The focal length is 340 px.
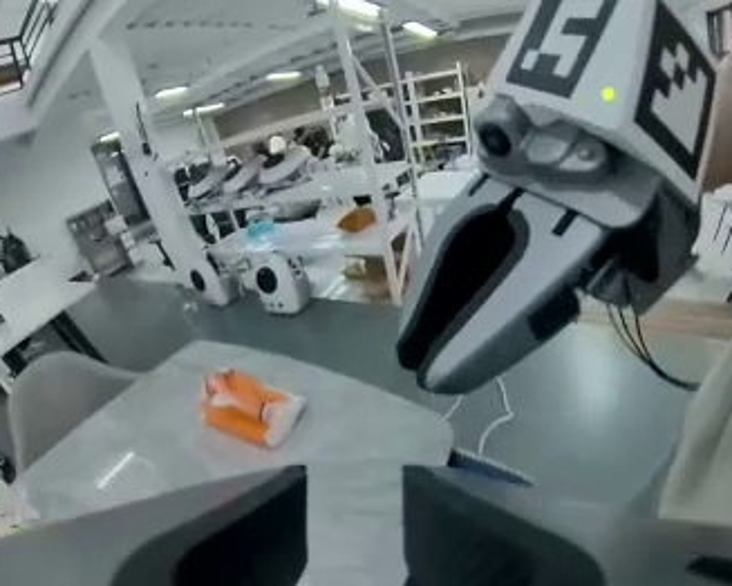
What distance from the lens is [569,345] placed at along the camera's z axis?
1.420 m

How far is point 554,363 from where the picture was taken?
135.5 cm

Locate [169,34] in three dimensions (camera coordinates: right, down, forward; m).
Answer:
(-2.156, -2.884, 2.915)

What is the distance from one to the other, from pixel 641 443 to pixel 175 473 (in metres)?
1.380

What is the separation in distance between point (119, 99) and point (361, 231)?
7.344 feet

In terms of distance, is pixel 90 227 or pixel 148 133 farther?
pixel 90 227

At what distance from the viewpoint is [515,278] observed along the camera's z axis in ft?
0.433

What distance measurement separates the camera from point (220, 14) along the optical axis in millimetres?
2942

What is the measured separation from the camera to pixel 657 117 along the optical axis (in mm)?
105

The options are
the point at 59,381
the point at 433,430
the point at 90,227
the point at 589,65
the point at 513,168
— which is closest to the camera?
the point at 589,65

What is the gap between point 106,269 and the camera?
4944 millimetres

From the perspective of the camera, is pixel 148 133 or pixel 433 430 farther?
pixel 148 133

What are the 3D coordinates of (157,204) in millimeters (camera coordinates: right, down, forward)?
(-1758, -761, 2564)

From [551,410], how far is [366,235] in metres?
1.435

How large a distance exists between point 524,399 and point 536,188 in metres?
1.311

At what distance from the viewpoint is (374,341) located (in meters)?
1.793

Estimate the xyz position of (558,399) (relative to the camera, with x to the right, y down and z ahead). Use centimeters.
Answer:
(75.9, 41.5, 119.7)

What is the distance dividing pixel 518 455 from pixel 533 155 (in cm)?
117.9

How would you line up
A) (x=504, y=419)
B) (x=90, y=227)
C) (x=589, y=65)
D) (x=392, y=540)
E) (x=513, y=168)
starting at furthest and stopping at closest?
(x=90, y=227) > (x=504, y=419) > (x=392, y=540) > (x=513, y=168) > (x=589, y=65)

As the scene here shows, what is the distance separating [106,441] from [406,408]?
1.765 ft

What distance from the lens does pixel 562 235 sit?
123 millimetres

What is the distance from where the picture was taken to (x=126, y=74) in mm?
2114

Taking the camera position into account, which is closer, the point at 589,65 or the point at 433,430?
the point at 589,65
